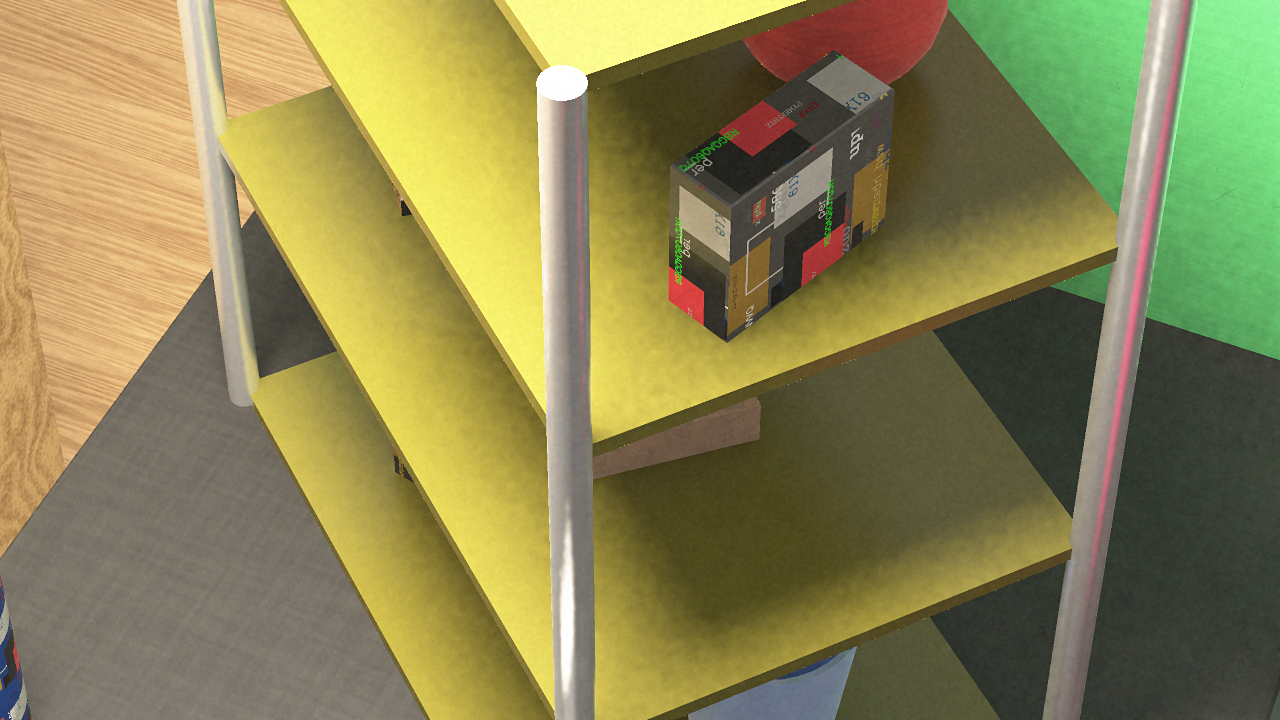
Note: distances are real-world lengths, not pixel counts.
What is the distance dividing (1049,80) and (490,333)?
49.4cm

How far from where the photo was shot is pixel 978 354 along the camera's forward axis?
172.7 cm

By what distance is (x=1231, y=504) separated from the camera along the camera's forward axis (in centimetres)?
166.2

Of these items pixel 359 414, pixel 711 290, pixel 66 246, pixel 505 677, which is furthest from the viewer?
pixel 66 246

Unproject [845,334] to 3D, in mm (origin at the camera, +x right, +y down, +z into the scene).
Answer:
(74, -9, 1245)

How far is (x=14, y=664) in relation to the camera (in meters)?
1.519

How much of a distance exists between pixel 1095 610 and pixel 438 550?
34.7 centimetres

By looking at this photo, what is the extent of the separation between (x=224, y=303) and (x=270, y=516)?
0.105 metres

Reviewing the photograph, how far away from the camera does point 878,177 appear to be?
4.120 feet

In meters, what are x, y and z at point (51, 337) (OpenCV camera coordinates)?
(-0.494, -0.019, 2.895)

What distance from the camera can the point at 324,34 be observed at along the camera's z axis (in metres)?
1.349

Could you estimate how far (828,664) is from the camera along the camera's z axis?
1.466 metres

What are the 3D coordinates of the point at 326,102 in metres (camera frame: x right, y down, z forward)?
(-0.143, -0.118, 1.579)

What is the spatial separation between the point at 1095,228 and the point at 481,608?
0.442m

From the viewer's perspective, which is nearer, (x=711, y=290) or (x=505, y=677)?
(x=711, y=290)

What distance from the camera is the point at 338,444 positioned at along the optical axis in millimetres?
1677

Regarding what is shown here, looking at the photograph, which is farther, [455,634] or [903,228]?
[455,634]

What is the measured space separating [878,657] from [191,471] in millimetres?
348

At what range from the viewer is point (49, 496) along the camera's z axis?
1665mm

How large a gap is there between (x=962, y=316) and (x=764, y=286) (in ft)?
0.252

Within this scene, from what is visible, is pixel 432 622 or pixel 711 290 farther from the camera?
pixel 432 622

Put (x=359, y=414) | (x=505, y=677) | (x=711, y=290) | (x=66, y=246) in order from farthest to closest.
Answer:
(x=66, y=246) → (x=359, y=414) → (x=505, y=677) → (x=711, y=290)

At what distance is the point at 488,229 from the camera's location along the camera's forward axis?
1279mm
